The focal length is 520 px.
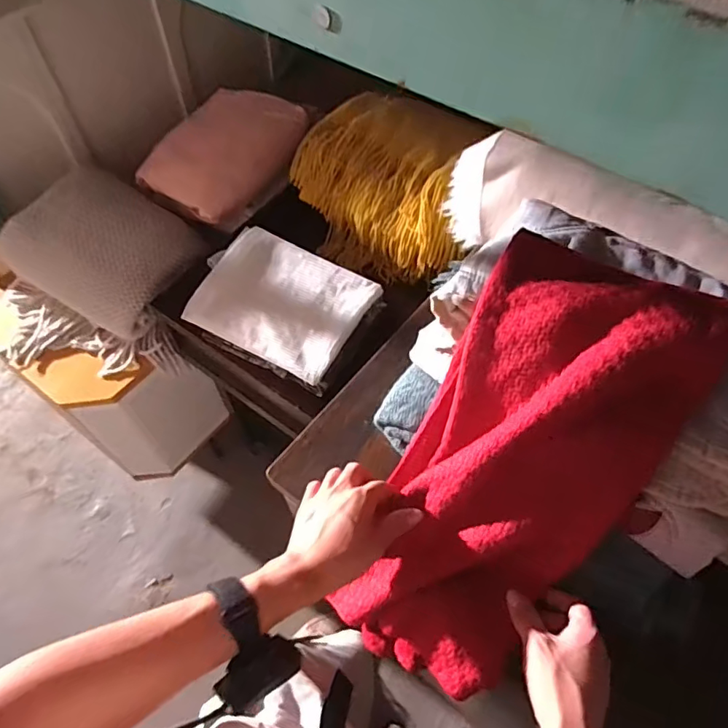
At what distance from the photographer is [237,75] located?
5.149 feet

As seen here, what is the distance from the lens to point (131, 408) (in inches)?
43.40

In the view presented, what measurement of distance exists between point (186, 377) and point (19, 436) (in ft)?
3.061

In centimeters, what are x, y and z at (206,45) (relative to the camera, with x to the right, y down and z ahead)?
(-43.0, -86.1, 146.8)

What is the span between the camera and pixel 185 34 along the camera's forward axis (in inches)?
55.80

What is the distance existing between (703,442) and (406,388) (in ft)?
0.967

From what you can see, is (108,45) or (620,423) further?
(108,45)

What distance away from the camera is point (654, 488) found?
482mm

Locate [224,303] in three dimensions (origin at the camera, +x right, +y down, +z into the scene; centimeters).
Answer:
(-22.9, -9.7, 85.7)

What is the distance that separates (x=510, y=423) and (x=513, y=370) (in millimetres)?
53

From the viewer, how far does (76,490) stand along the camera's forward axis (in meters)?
1.656

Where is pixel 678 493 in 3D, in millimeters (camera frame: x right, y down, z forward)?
(286, 119, 478)

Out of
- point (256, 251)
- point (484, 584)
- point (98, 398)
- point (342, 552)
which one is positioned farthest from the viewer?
point (98, 398)

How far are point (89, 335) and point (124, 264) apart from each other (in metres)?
0.174

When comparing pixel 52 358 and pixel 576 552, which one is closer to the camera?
pixel 576 552

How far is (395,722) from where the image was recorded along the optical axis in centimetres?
131.4

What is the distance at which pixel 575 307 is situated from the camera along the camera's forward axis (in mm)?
489

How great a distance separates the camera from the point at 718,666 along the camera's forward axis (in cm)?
160.1

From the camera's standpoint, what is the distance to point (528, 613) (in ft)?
1.609

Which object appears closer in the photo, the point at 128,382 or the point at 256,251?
the point at 256,251

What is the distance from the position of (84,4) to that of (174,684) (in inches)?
55.61

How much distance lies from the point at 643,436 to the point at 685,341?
0.090 meters

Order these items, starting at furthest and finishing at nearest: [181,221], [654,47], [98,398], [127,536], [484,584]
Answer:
[127,536] → [181,221] → [98,398] → [484,584] → [654,47]
